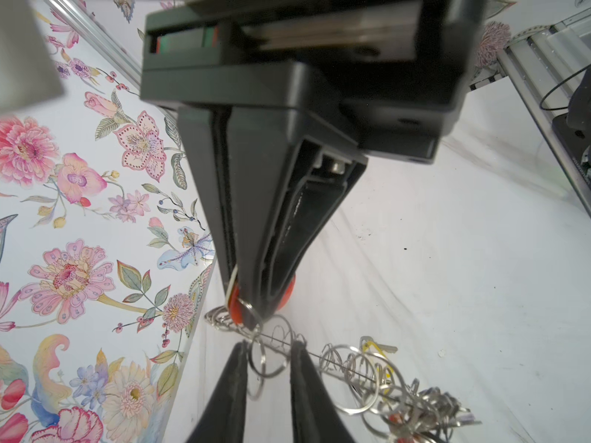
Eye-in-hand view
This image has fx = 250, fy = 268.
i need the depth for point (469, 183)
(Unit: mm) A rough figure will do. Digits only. 437
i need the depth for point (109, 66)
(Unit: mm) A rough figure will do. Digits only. 588
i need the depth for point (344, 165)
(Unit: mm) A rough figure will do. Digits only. 97
